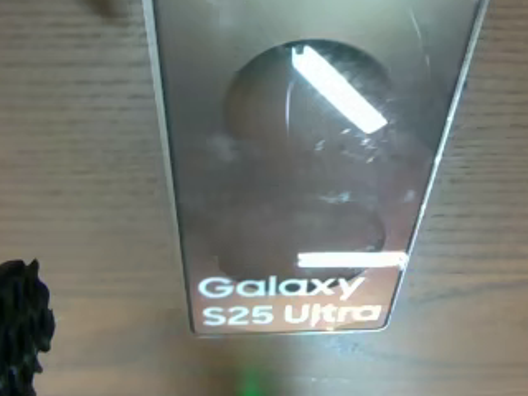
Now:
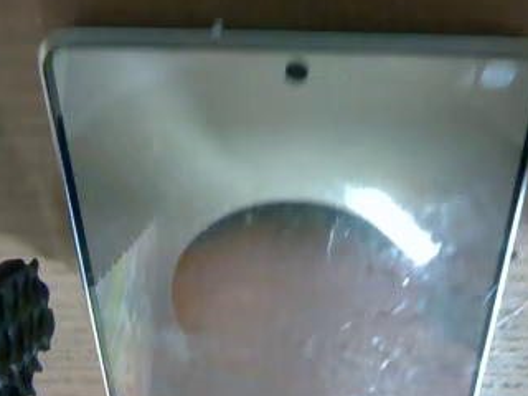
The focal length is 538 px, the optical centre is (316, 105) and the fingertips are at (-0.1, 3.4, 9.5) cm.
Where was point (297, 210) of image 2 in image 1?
[317, 46]
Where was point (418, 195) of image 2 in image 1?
[404, 36]
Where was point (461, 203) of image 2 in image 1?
[433, 42]
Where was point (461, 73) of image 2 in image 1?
out of view
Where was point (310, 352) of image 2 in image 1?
[319, 151]
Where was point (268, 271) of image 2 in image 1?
[292, 92]
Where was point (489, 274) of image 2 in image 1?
[447, 95]
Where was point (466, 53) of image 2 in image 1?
out of view
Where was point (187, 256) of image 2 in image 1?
[236, 81]
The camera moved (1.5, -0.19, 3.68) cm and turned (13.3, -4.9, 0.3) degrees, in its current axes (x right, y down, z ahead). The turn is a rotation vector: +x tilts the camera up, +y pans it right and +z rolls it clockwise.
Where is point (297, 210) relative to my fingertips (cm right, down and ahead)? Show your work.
Match in image 1: (317, 46)
Lens distortion: small
With the camera's turn undone = (317, 46) rotated by (-13.3, 4.9, -0.3) degrees = (363, 171)
Disparity in x = 363 - 297 = 66 px
Pixels from centre = 363 - 316 = 47 px
Depth = (focal length · move right - pixels from centre · move ahead) / disparity = (538 · 1.5 - 47 · 3.68) / 66 = (807 - 172.96) / 66 = 634.04 / 66 = 9.6 cm
Right of the camera = (x - centre x) · depth / focal length = (297 - 316) · 9.6 / 538 = -0.3 cm
Down from the camera = (y - centre y) · depth / focal length = (210 - 105) · 9.6 / 538 = 1.9 cm
Offset = (right, down, depth) - fingertips = (-0.3, 1.9, 9.6) - (-0.1, 3.4, 9.5) = (-0.2, -1.5, 0.1) cm
Would the fingertips close on that exact spot? maybe
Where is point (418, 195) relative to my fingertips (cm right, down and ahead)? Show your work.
Match in image 1: (404, 36)
Lens distortion: small
With the camera's turn undone = (404, 36) rotated by (-13.3, 4.9, -0.3) degrees = (452, 161)
Disparity in x = 452 - 418 = 34 px
Pixels from centre = 452 - 316 = 136 px
Depth = (focal length · move right - pixels from centre · move ahead) / disparity = (538 · 1.5 - 136 · 3.68) / 34 = (807 - 500.48) / 34 = 306.52 / 34 = 9.0 cm
Right of the camera = (x - centre x) · depth / focal length = (418 - 316) · 9.0 / 538 = 1.7 cm
Down from the camera = (y - centre y) · depth / focal length = (195 - 105) · 9.0 / 538 = 1.5 cm
Offset = (right, down, depth) - fingertips = (1.7, 1.5, 9.0) - (-0.1, 3.4, 9.5) = (1.8, -1.9, -0.5) cm
Would the fingertips close on that exact spot? no
